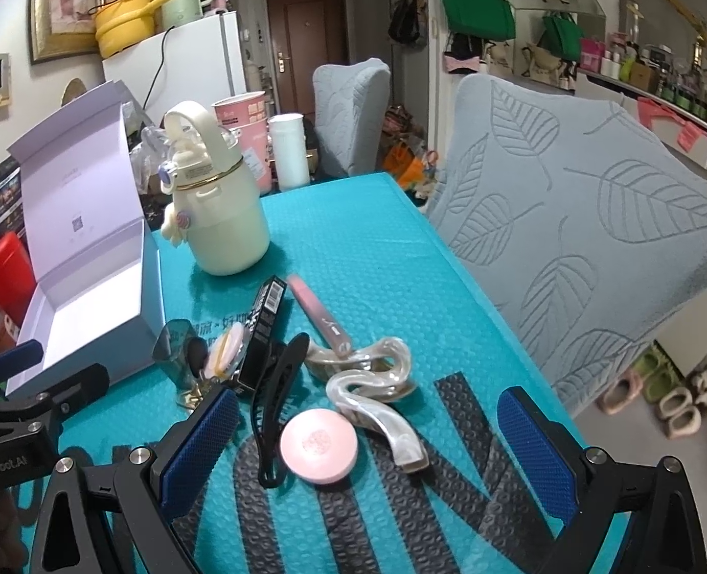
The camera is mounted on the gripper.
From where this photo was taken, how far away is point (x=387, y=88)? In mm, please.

545 mm.

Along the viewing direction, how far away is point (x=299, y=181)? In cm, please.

49.4 cm.

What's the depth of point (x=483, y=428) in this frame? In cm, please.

19.0 cm.

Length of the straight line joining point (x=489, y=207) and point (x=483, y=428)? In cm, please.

29.3 cm.

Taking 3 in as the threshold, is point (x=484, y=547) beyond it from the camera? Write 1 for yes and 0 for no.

1

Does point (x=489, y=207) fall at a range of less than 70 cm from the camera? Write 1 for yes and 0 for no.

1

